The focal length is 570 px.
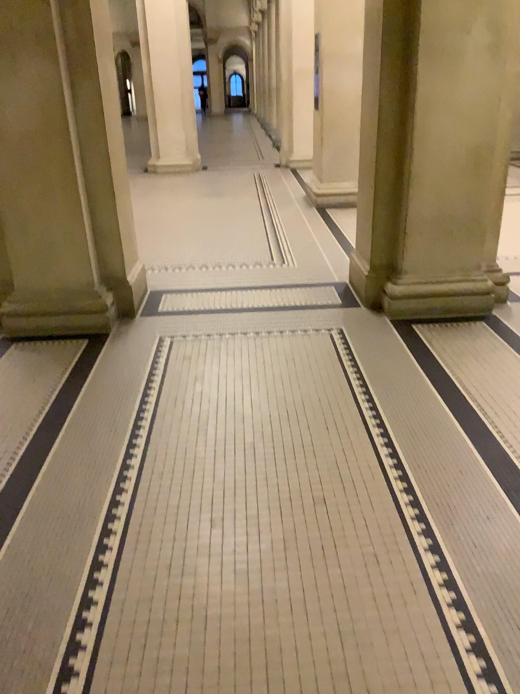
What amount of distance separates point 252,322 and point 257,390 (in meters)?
0.99

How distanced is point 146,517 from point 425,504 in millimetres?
1075

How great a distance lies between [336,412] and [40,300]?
2191 millimetres

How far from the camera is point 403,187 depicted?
382cm

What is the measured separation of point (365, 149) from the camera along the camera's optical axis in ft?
13.5

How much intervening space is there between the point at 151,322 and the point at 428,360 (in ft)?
6.21

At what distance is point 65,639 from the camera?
171 centimetres

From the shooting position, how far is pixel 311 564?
1.95 metres

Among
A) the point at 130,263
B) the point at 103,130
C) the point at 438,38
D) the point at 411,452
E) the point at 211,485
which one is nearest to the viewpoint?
the point at 211,485

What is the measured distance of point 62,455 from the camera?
2607 millimetres

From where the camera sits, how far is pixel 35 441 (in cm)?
272

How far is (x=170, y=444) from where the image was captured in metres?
2.66

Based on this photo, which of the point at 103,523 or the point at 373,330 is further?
the point at 373,330

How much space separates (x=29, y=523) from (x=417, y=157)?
303 cm

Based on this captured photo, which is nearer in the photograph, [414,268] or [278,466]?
[278,466]

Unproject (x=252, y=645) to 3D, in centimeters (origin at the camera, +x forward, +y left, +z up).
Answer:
(167, 2, -89)

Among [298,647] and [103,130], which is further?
[103,130]

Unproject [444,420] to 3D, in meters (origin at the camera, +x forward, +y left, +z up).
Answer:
(2.78, -0.89, -0.39)

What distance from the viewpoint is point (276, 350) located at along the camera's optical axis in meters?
3.60

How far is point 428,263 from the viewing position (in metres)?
3.90

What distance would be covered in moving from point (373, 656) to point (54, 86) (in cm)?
334

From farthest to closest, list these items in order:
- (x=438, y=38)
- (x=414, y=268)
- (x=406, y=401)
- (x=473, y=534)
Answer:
(x=414, y=268), (x=438, y=38), (x=406, y=401), (x=473, y=534)

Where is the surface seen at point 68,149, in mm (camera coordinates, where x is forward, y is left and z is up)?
(3535, 1176, 1169)
